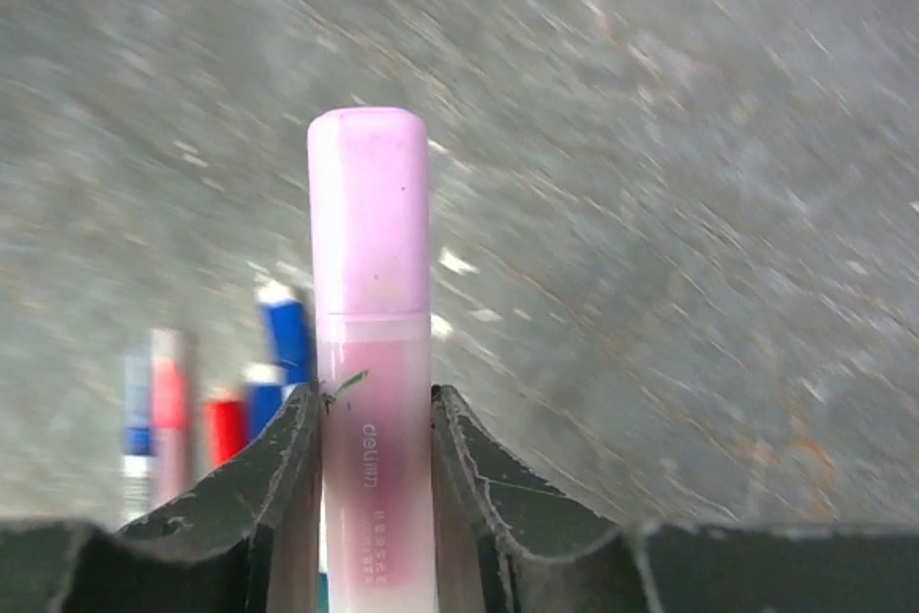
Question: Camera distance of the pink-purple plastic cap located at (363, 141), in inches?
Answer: 5.2 inches

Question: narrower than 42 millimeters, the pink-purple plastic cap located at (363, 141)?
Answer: yes

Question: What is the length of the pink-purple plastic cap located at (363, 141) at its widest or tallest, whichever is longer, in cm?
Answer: 4.0 centimeters

